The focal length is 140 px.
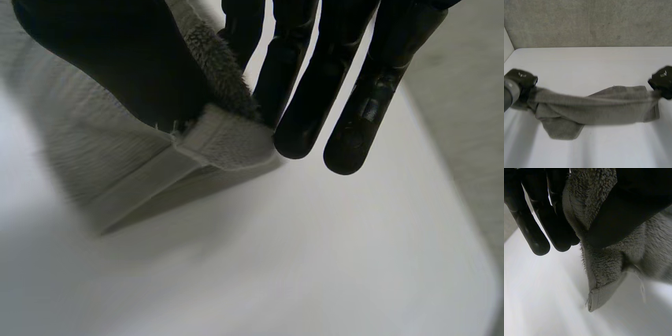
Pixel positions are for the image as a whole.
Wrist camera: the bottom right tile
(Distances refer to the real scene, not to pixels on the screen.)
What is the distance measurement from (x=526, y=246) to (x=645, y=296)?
1.465 feet

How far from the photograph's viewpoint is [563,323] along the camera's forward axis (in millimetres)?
265

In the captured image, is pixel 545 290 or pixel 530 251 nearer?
pixel 545 290

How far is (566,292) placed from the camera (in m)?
0.30

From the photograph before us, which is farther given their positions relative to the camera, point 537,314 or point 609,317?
point 537,314

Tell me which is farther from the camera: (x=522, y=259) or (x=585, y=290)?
(x=522, y=259)

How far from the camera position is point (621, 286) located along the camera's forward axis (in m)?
0.24

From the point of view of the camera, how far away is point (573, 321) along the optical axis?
256mm

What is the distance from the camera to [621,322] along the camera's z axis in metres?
0.22

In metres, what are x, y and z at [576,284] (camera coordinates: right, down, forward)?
(-0.025, 0.071, 0.297)

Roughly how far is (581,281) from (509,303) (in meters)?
0.26

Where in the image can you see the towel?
(605, 263)

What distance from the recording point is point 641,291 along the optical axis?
22.4 centimetres

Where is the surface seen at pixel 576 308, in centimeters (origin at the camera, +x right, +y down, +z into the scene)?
(-2.3, 11.1, 26.8)

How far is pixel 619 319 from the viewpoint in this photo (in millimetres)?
220

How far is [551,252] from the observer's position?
40.8 centimetres

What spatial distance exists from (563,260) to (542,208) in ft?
0.80

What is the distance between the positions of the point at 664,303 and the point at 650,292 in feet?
0.08
